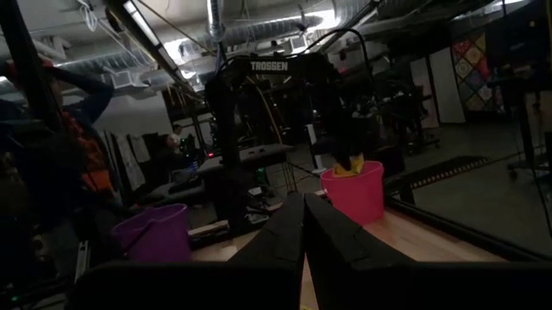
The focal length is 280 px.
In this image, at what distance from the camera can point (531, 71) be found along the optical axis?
227.8cm

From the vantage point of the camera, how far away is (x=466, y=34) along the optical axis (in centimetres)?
509.0

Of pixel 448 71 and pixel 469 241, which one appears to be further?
pixel 448 71

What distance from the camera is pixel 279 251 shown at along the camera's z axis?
2.42 inches

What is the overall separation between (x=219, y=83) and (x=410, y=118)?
15.308ft

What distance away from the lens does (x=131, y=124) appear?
5.106 meters

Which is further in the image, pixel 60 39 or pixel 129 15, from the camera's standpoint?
pixel 60 39

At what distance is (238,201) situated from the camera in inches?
29.85

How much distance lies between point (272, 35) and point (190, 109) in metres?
2.027

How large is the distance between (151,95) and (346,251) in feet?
18.687

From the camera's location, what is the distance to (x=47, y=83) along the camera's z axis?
667 millimetres

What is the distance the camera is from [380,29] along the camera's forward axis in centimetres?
543.0

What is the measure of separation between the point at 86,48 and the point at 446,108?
6.356 m

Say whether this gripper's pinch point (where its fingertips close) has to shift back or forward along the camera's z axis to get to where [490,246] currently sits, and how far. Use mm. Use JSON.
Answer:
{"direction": "forward", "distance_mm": 317}

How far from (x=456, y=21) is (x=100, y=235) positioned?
6.445 m

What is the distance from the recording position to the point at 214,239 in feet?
2.478

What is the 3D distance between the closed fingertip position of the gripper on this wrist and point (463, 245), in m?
0.470

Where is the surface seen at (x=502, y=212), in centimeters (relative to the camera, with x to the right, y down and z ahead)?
(174.1, 43.3, 216.6)

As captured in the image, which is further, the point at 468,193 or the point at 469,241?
the point at 468,193

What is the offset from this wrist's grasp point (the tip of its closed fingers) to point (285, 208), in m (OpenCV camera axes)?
(-0.008, -0.003, -0.023)

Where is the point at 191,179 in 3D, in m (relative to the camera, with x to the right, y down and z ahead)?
(-0.435, 0.116, 1.418)

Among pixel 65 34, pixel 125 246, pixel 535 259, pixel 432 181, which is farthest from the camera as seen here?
pixel 65 34

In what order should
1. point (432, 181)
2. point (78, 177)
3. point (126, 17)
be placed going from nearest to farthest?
point (78, 177)
point (126, 17)
point (432, 181)

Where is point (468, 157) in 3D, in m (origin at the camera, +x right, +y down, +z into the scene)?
(2.546, 0.007, 3.735)

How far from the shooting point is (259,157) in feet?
4.185

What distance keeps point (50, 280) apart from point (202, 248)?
41.1 cm

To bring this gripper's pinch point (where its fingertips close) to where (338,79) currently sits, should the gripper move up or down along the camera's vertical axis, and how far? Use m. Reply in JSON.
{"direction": "up", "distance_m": 0.186}
